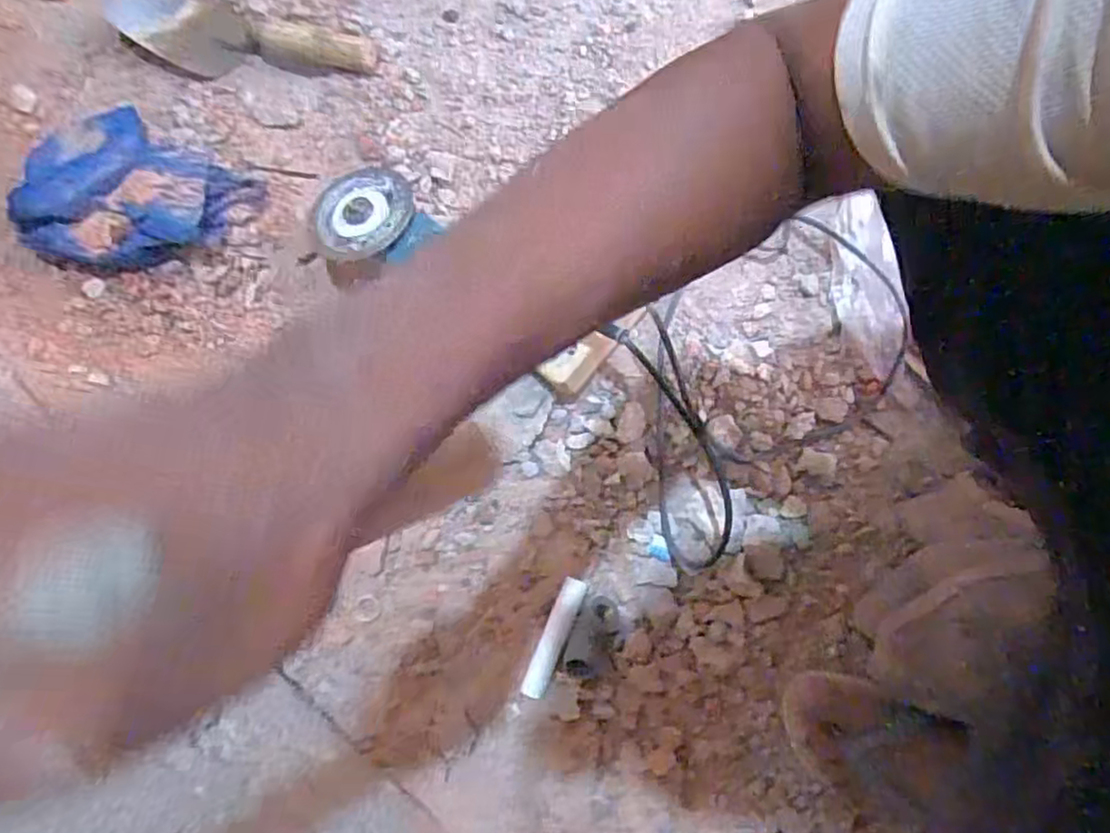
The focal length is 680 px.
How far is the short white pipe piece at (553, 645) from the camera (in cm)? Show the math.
Edge pixels: (579, 580), (528, 699)
Actual span ≈ 11.8 cm
Span in pixels = √((579 - 528)² + (699 - 580)²) = 129 px
Distance from the camera = focal length · actual span / span in pixels = 680 · 11.8 / 129 = 62.2 cm
